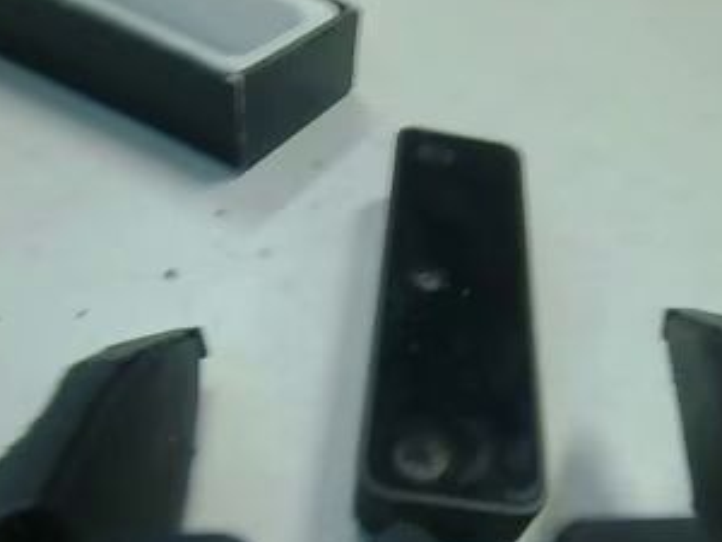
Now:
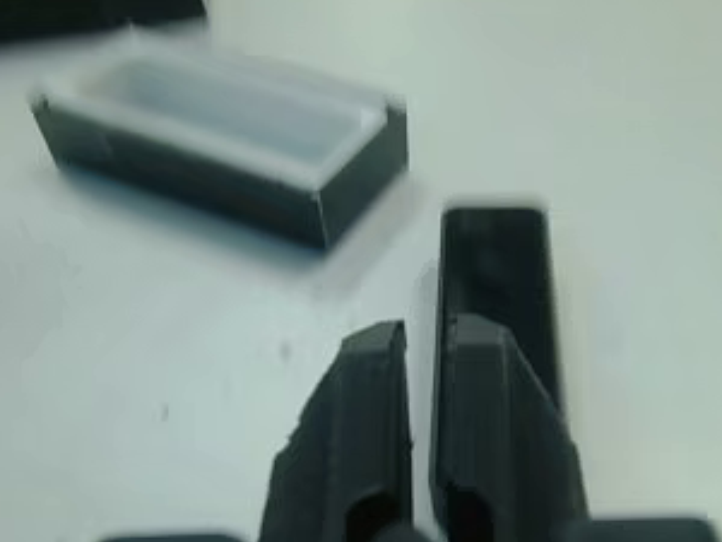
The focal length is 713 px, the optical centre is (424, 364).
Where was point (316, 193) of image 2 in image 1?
[237, 75]
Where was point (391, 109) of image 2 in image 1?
[341, 3]
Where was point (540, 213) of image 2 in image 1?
[516, 153]
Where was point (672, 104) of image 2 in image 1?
[653, 74]
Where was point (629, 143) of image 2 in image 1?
[606, 105]
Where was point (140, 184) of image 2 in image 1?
[2, 45]
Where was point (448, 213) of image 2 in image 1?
[405, 134]
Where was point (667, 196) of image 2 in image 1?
[647, 167]
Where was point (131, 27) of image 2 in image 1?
out of view
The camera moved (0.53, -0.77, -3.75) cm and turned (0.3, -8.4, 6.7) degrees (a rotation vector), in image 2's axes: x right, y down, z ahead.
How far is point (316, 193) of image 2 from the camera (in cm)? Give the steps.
In image 1: (237, 75)
Lens distortion: small
Corrected for the turn = (237, 75) rotated by (-0.3, 8.4, -6.7) degrees = (315, 105)
Disparity in y = 105 - 193 = -88 px
Pixels from centre = 105 - 364 = -259 px
Depth = (focal length * move down - pixels from centre * move ahead) / disparity = (713 * (-0.77) - (-259) * (-3.75)) / (-88) = (-549.01 - 971.25) / (-88) = -1520.26 / (-88) = 17.3 cm
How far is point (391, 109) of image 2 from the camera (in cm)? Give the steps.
In image 1: (341, 3)
Lens distortion: small
Corrected for the turn = (341, 3) rotated by (-0.3, 8.4, -6.7) degrees = (405, 17)
Disparity in y = 17 - 109 = -92 px
Pixels from centre = 17 - 364 = -347 px
Depth = (focal length * move down - pixels from centre * move ahead) / disparity = (713 * (-0.77) - (-347) * (-3.75)) / (-92) = (-549.01 - 1301.25) / (-92) = -1850.26 / (-92) = 20.1 cm
